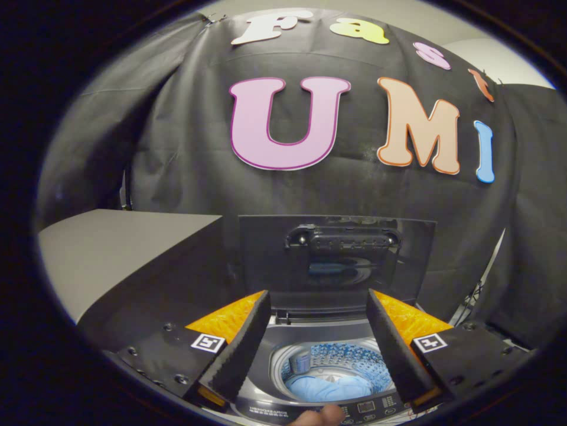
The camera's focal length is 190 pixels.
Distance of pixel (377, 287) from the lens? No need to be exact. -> roughly 30 cm
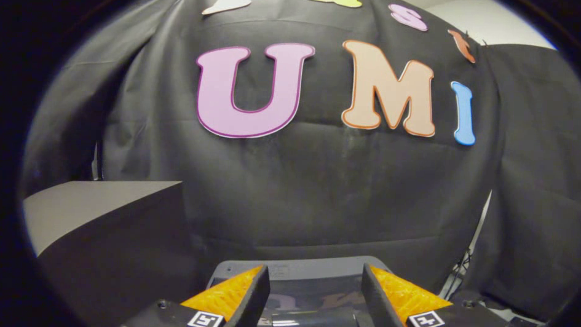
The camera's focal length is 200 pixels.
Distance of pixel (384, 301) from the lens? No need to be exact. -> roughly 7 cm
